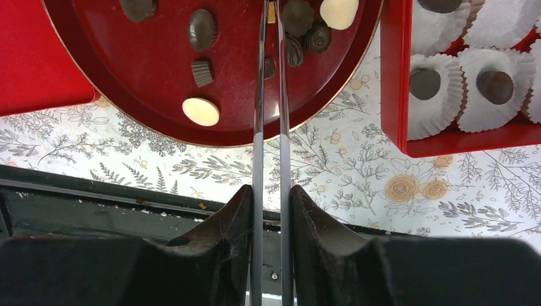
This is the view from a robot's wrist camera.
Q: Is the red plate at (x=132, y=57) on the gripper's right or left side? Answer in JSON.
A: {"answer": "left"}
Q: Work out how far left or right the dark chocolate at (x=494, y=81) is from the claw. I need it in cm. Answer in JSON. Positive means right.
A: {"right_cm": 21.0}
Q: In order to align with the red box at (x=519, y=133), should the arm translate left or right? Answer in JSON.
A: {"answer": "right"}
